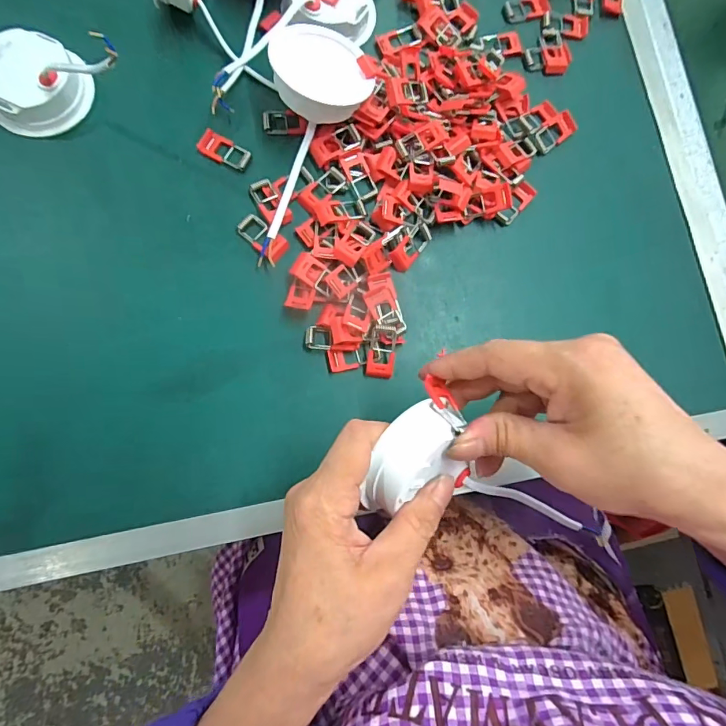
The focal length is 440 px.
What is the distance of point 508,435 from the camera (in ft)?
0.699

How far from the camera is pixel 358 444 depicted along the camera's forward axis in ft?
0.686

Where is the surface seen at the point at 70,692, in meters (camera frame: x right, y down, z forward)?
(-0.615, 0.693, 0.933)

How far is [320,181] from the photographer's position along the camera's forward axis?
12.68 inches

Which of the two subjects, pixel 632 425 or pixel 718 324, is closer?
pixel 632 425

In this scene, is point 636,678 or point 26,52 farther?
point 26,52

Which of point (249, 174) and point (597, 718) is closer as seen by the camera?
point (597, 718)

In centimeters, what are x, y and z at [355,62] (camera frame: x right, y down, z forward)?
(-0.5, -21.1, 31.1)

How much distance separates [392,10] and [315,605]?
1.369ft

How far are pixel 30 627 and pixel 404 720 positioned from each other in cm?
113.0

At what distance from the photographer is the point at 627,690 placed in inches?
7.94

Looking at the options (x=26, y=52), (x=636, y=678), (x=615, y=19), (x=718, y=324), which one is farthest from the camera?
(x=615, y=19)

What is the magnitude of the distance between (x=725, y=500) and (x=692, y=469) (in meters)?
0.018

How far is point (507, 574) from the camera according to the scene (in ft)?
1.006

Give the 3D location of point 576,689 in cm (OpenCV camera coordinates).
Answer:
(10.0, 15.3, 20.7)

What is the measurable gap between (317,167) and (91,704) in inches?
46.46

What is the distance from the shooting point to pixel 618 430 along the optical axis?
0.181 m

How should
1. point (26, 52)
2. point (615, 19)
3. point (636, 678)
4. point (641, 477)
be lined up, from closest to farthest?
point (641, 477) < point (636, 678) < point (26, 52) < point (615, 19)

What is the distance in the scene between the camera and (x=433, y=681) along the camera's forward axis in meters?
0.203

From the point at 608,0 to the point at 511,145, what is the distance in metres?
0.168

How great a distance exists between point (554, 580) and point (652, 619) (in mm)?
409

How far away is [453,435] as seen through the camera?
0.724ft

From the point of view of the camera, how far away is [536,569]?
1.040ft
